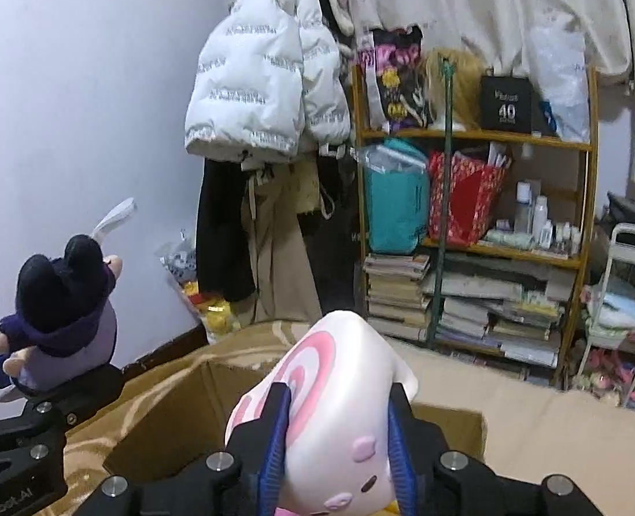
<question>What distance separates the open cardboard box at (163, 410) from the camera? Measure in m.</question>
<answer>0.255 m</answer>
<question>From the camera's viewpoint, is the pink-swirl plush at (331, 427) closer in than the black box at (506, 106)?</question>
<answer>Yes</answer>
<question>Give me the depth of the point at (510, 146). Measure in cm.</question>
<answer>89.1 cm</answer>
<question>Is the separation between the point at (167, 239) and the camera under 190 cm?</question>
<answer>Yes</answer>
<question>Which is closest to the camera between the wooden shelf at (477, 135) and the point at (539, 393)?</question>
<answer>The point at (539, 393)</answer>
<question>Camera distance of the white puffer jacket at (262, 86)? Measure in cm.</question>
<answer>78.7 cm</answer>
